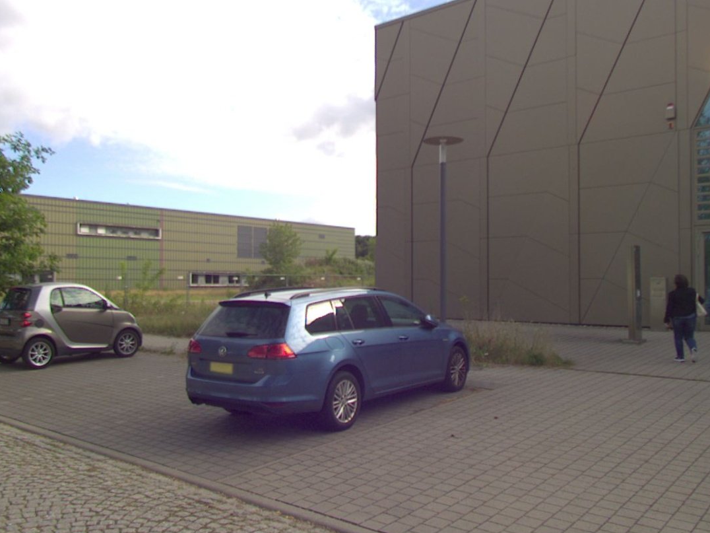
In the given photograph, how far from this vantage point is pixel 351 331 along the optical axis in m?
7.24

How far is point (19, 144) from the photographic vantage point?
48.2ft

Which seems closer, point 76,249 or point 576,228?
point 576,228

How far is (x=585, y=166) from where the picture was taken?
18.5 m

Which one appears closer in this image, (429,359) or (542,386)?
(429,359)

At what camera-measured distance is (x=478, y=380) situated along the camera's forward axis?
993 cm

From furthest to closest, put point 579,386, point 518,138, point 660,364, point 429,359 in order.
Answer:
point 518,138 > point 660,364 > point 579,386 > point 429,359

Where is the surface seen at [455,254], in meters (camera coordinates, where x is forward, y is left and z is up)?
(20.86, -3.12, 0.35)

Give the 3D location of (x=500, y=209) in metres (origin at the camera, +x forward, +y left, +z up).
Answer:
(19.96, -4.33, 1.65)

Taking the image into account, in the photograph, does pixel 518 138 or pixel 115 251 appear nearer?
pixel 518 138

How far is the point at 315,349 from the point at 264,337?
0.53m

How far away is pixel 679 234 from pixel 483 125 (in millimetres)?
6358

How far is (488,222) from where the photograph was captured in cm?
2019

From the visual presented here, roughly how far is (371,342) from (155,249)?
245 feet

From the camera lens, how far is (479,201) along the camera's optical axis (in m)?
20.4

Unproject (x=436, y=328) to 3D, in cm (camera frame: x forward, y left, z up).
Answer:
(866, -105, -78)

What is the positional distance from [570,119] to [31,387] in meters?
15.3

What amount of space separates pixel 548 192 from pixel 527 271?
7.41 ft

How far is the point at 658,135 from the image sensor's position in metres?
17.3

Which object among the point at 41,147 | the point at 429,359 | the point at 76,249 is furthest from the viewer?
the point at 76,249

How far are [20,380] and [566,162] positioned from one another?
14794 mm

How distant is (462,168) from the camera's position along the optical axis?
2071 centimetres

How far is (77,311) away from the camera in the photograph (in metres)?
12.5
